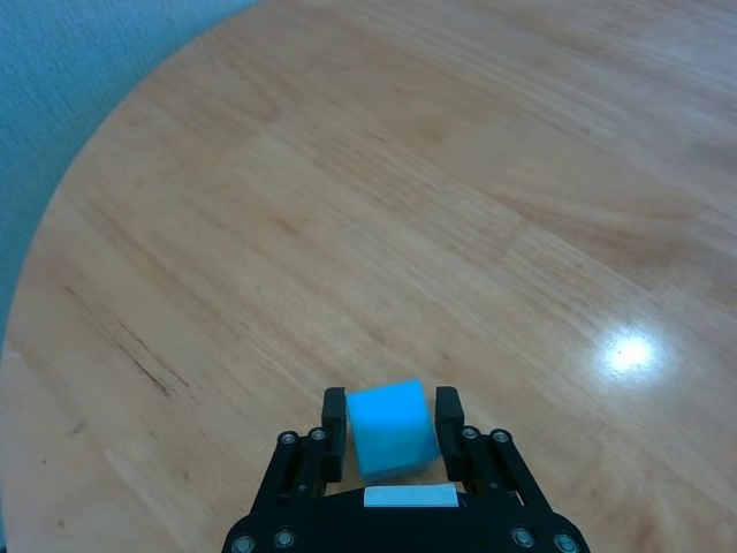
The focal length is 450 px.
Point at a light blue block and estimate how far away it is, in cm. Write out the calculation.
Pixel: (395, 442)
Endpoints: (383, 387), (402, 475)
Size in pixels = √((402 − 383)² + (475 − 387)²) = 90 px
Physical size ≈ 3.2 cm
Depth = focal length × physical size / size in pixels = 450 × 3.2 / 90 = 16.0 cm
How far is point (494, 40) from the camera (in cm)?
33.5
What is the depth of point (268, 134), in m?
0.289
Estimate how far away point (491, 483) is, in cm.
12.5
